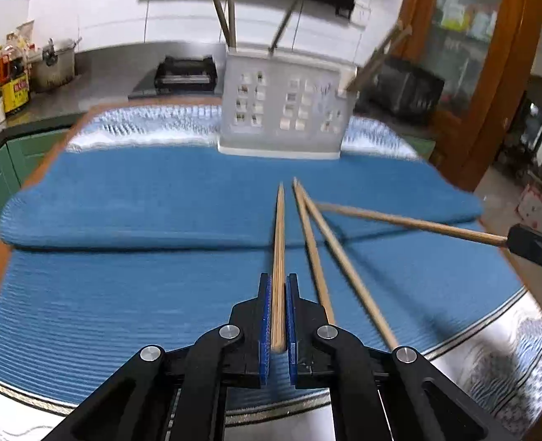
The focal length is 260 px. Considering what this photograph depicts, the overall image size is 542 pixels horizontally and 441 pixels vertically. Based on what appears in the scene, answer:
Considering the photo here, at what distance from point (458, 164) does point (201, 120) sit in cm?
96.7

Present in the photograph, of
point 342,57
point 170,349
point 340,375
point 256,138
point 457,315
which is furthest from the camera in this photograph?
point 342,57

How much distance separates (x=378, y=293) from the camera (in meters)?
0.221

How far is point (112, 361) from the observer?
13.7cm

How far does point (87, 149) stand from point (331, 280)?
37.9 centimetres

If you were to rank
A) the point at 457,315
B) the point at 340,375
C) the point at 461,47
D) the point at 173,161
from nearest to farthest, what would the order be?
the point at 340,375, the point at 457,315, the point at 173,161, the point at 461,47

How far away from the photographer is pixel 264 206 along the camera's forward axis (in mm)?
275

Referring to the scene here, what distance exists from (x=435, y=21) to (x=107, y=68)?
150.6 centimetres

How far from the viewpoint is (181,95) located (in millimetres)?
612

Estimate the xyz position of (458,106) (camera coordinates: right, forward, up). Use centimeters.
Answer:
(77.7, 78.1, 47.3)

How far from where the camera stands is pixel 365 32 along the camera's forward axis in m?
0.949

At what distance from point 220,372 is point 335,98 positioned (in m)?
0.346

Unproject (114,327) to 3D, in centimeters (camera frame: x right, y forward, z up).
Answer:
(-11.9, 15.6, -8.1)

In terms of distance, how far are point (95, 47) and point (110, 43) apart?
73mm

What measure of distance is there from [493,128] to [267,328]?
1.149 metres

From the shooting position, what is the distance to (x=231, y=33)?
23.9 centimetres

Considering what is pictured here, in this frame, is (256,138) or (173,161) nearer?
(173,161)

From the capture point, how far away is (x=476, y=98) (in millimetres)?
664

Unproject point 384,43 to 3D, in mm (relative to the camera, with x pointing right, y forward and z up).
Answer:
(133, 231, 212)

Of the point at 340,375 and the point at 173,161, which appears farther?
the point at 173,161

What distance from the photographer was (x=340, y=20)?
0.894 m

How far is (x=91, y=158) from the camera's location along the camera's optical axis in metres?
0.292
